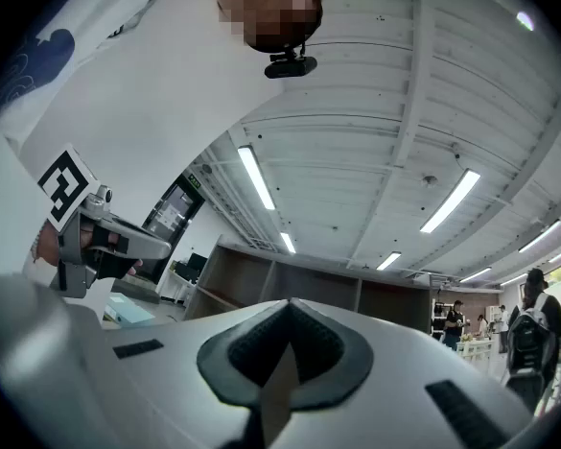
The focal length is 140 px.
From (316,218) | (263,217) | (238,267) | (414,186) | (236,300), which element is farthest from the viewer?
(263,217)

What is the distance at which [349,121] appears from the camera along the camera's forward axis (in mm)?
1308

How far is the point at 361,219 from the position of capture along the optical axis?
2.54 metres

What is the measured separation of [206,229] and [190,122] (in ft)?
12.33

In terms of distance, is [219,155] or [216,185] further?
[216,185]

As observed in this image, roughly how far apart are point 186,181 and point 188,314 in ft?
11.28

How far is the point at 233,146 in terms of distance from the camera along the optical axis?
2.09 metres

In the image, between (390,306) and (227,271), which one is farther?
(227,271)

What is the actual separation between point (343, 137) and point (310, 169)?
68.4cm

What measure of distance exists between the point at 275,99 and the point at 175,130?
1.41 metres

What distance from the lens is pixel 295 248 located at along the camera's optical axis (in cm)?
470.5

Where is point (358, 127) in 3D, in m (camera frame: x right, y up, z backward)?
(0.851, 1.103, -1.318)

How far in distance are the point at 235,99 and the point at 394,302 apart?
52.37 inches

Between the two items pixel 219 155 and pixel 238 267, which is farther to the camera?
pixel 219 155

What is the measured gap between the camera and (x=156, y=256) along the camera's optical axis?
0.498 ft

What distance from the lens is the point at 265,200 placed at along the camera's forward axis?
2.33m

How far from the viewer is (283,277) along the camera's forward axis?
60.9cm

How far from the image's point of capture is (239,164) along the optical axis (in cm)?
241.8

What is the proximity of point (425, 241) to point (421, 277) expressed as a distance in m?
1.73

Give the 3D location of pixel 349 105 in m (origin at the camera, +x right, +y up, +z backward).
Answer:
(0.694, 1.253, -1.162)

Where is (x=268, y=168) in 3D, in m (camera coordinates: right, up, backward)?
(-0.197, 0.931, -2.318)

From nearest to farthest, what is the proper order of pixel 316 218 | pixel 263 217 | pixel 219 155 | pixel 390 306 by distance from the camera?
pixel 390 306, pixel 219 155, pixel 316 218, pixel 263 217

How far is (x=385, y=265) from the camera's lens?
3097 mm
